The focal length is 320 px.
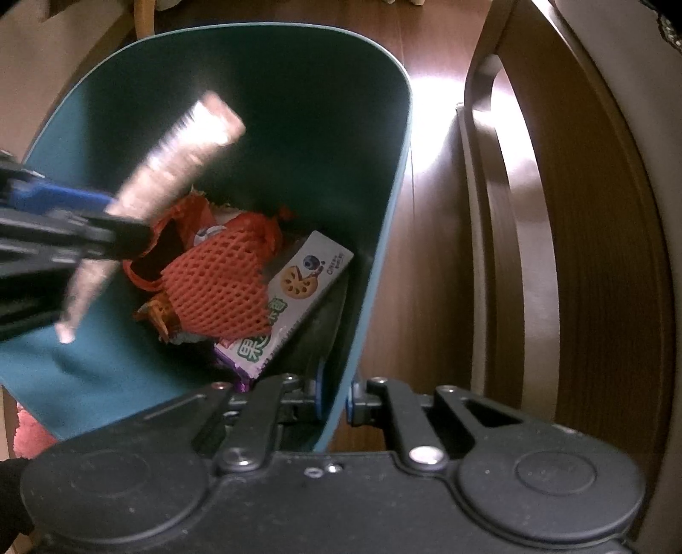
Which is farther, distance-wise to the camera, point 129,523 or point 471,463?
point 471,463

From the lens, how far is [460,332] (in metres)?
0.378

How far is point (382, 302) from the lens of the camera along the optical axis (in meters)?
0.389

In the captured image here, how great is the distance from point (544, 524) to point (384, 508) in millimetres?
28

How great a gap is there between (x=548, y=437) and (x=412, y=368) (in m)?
0.321

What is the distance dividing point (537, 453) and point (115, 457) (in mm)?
87

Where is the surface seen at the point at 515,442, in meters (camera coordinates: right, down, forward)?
(0.038, 0.032, 0.056)

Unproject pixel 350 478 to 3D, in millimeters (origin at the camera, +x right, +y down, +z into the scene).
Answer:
(1, 33, 51)

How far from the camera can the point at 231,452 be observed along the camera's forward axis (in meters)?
0.055

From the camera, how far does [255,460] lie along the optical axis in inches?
2.09

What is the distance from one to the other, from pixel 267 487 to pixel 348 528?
0.017 metres

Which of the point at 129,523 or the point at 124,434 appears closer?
the point at 129,523

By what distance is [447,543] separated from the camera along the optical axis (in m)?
0.034

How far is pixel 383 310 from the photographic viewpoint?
38.7cm

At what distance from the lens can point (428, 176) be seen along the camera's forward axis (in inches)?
16.73

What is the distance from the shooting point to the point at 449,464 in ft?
0.175

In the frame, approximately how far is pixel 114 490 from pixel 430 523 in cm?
5.4

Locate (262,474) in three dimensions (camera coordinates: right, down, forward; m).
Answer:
(-0.015, 0.032, 0.050)

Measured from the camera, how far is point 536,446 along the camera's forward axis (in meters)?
0.054
